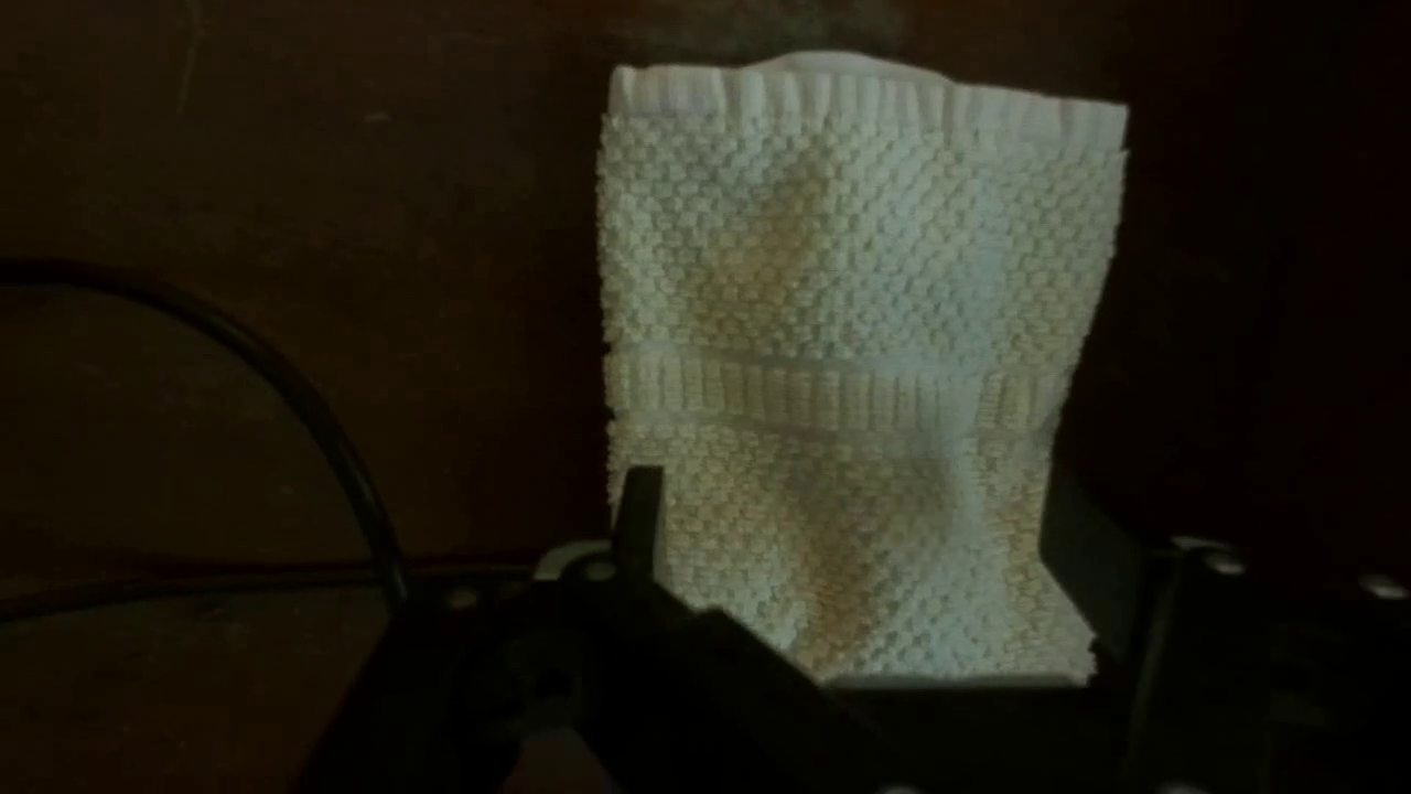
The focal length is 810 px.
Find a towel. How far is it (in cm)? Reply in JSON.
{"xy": [838, 254], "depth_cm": 17.4}
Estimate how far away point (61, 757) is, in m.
0.193
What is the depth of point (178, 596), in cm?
19.2
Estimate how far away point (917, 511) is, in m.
0.192
